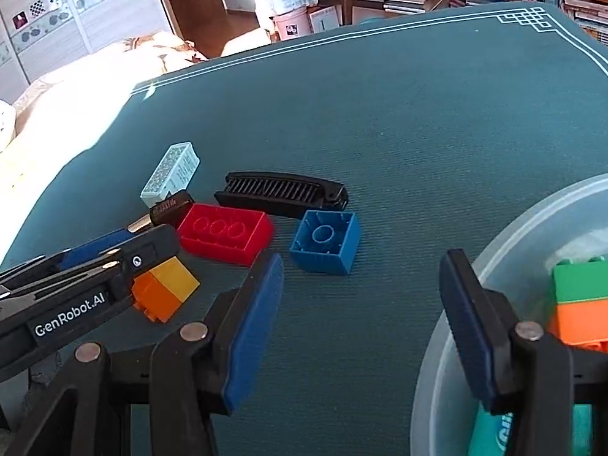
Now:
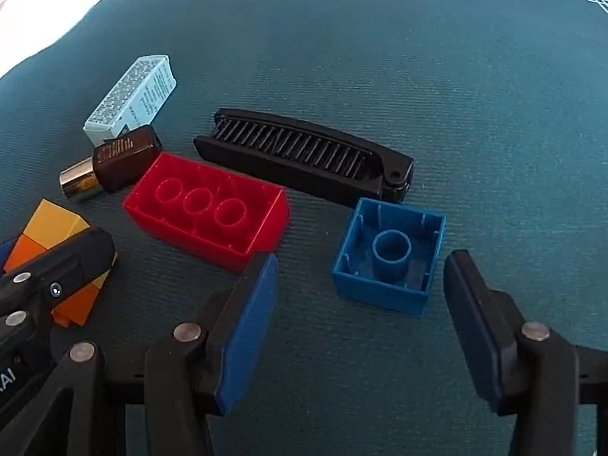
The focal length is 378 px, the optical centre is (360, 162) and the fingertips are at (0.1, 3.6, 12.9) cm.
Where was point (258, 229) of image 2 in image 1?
[251, 236]
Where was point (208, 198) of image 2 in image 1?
[223, 225]
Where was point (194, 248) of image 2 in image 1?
[217, 254]
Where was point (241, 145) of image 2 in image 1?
[243, 193]
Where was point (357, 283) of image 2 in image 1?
[302, 255]
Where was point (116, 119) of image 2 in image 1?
[162, 188]
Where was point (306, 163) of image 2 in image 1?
[283, 197]
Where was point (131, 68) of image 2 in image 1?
[166, 154]
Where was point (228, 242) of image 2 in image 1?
[235, 245]
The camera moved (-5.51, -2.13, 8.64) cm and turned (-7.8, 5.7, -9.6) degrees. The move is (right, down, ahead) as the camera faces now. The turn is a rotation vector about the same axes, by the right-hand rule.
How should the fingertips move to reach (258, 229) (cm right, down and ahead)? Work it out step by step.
Match in image 1: (251, 236)
Lens distortion: small
Corrected for the turn = (251, 236) rotated by (7.8, -5.7, 9.6) degrees = (204, 163)
Disparity in y = 163 - 229 = -66 px
Pixels from centre = 163 - 162 = 1 px
Depth = (focal length × move down - pixels from centre × move ahead) / disparity = (378 × (-2.13) - 1 × 8.64) / (-66) = (-805.14 - 8.64) / (-66) = -813.78 / (-66) = 12.3 cm
Right of the camera = (x - centre x) × depth / focal length = (258 - 360) × 12.3 / 378 = -3.3 cm
Down from the camera = (y - centre y) × depth / focal length = (229 - 162) × 12.3 / 378 = 2.2 cm
Offset = (right, down, depth) - fingertips = (-3.3, 2.2, 12.3) - (0.1, 3.6, 12.9) = (-3.4, -1.4, -0.6) cm
Would the fingertips close on that exact spot? maybe
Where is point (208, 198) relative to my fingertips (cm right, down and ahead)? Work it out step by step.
Match in image 1: (223, 225)
Lens distortion: small
Corrected for the turn = (223, 225) rotated by (7.8, -5.7, 9.6) degrees = (176, 147)
Disparity in y = 147 - 198 = -51 px
Pixels from centre = 147 - 162 = -15 px
Depth = (focal length × move down - pixels from centre × move ahead) / disparity = (378 × (-2.13) - (-15) × 8.64) / (-51) = (-805.14 - (-129.6)) / (-51) = -675.54 / (-51) = 13.2 cm
Right of the camera ≈ -5.7 cm
Down from the camera ≈ 1.3 cm
Offset = (right, down, depth) - fingertips = (-5.7, 1.3, 13.2) - (0.1, 3.6, 12.9) = (-5.8, -2.3, 0.3) cm
Would the fingertips close on that exact spot? no
